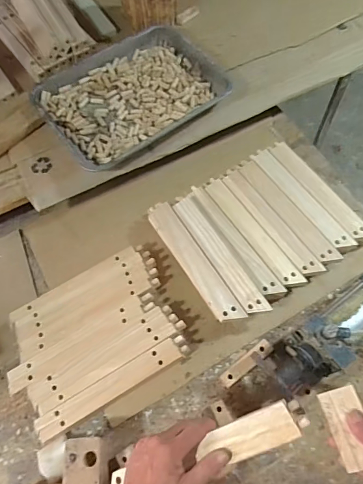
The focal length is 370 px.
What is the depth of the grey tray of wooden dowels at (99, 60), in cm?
86.6
